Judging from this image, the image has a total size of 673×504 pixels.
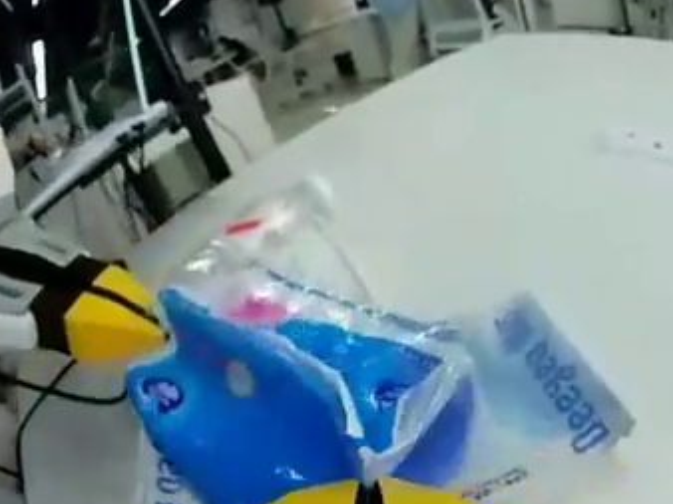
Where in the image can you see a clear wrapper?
[267,263]

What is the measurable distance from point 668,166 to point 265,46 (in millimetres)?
5183

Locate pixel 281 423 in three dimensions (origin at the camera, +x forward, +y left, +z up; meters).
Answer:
(0.145, 0.021, -0.062)

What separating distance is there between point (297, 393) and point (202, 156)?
2.029 feet

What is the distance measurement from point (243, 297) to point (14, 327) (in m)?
0.115

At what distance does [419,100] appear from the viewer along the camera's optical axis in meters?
0.609

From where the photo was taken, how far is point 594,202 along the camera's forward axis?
27.7 centimetres

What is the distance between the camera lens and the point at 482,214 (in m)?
0.314

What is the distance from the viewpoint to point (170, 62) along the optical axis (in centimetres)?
58.5

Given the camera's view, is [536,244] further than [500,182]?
No

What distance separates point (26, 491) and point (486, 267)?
39.8cm

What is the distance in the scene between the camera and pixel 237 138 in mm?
1991

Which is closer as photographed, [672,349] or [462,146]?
[672,349]

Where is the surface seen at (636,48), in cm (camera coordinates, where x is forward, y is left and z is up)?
(58.7, -56.2, 40.9)

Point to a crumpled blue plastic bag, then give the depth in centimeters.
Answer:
(275,393), 14.9 centimeters

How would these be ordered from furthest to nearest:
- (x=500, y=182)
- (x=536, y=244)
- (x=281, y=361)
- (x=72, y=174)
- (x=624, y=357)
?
1. (x=72, y=174)
2. (x=500, y=182)
3. (x=536, y=244)
4. (x=624, y=357)
5. (x=281, y=361)

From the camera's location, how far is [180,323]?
178mm

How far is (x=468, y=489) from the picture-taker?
13.9 centimetres

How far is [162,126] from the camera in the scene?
48.5 centimetres
